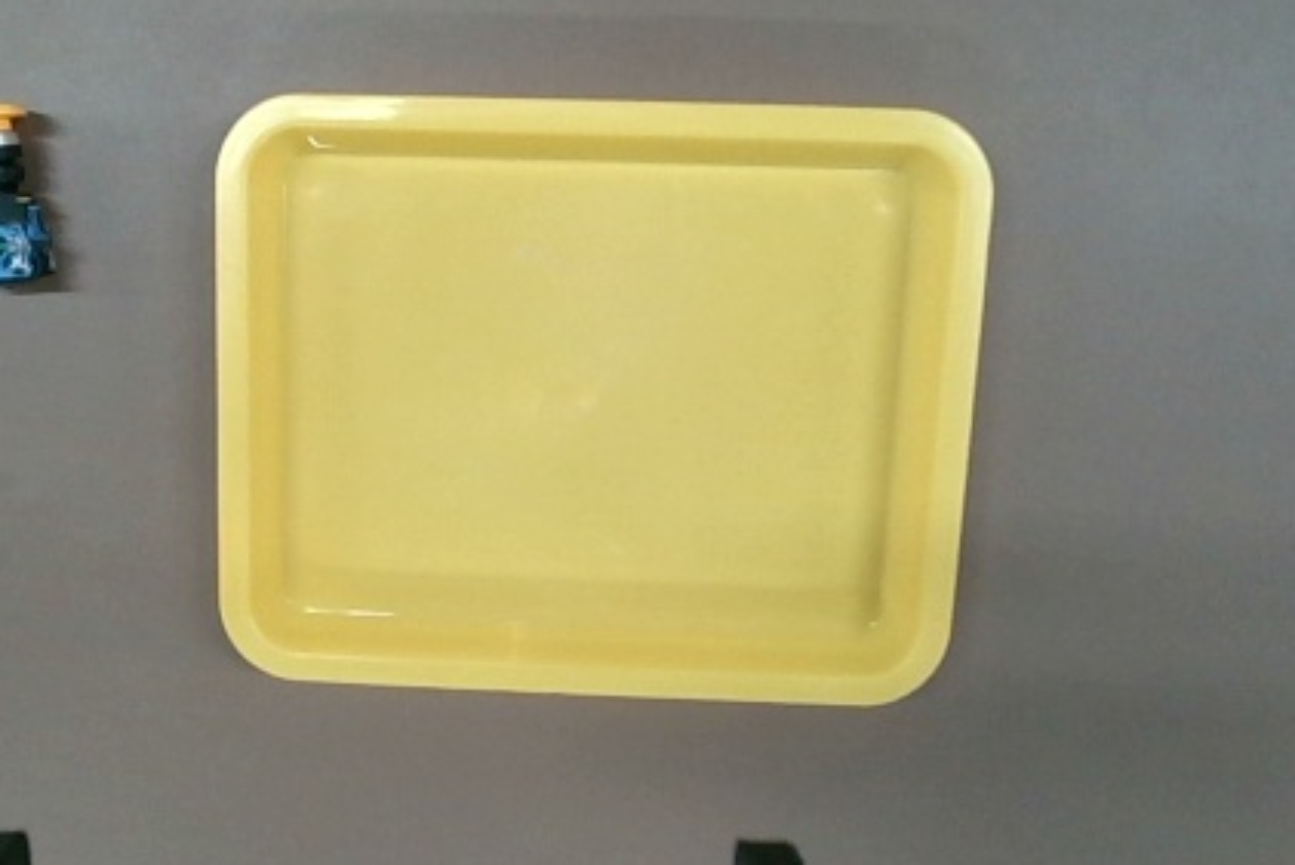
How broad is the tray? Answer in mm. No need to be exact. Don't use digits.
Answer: three hundred thirty millimetres
